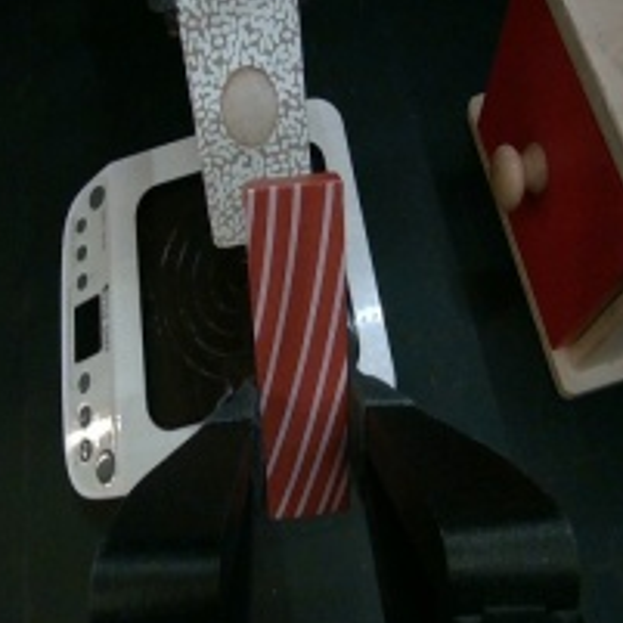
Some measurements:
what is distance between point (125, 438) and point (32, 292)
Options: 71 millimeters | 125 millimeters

125 millimeters

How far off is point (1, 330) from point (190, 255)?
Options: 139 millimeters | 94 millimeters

139 millimeters

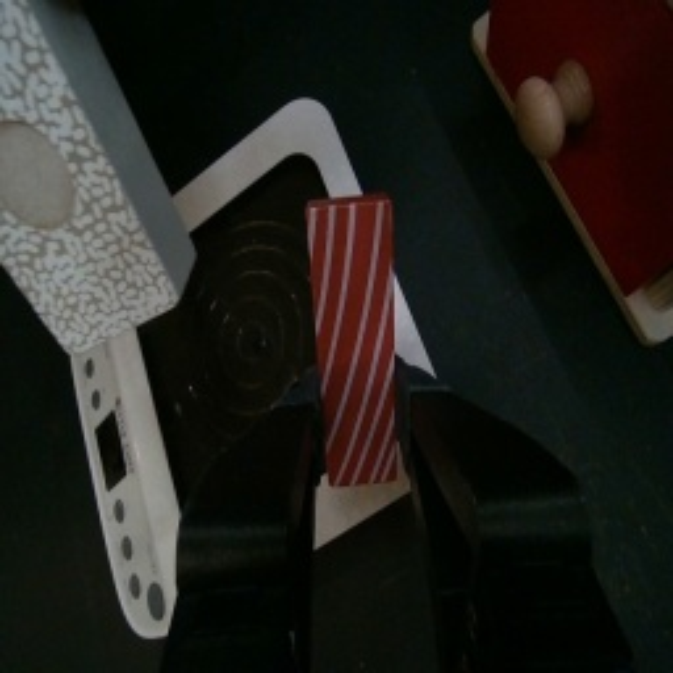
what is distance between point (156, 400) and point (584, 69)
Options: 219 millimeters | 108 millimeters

219 millimeters

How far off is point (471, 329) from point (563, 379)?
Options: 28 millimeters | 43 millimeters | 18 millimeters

43 millimeters

